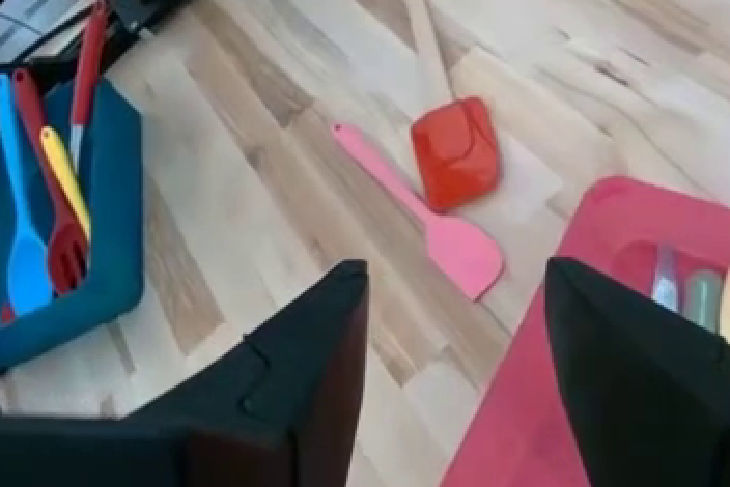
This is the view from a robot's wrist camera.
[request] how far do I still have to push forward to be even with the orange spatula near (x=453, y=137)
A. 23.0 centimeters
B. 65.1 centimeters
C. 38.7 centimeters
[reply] C. 38.7 centimeters
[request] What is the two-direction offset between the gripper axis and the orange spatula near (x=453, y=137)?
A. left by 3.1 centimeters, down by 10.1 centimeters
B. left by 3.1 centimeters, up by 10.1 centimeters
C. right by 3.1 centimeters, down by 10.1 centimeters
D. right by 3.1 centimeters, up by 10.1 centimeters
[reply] C. right by 3.1 centimeters, down by 10.1 centimeters
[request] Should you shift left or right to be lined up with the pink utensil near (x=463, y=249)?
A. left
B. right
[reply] B. right
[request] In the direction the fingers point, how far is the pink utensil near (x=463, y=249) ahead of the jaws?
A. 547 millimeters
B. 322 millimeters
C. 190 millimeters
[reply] B. 322 millimeters
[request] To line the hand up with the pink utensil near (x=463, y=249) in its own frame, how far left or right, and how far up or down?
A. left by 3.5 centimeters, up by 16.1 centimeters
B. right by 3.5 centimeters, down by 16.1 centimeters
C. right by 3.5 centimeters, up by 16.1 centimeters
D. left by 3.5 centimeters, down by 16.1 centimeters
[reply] B. right by 3.5 centimeters, down by 16.1 centimeters
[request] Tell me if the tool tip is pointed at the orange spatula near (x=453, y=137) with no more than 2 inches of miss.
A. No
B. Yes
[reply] A. No
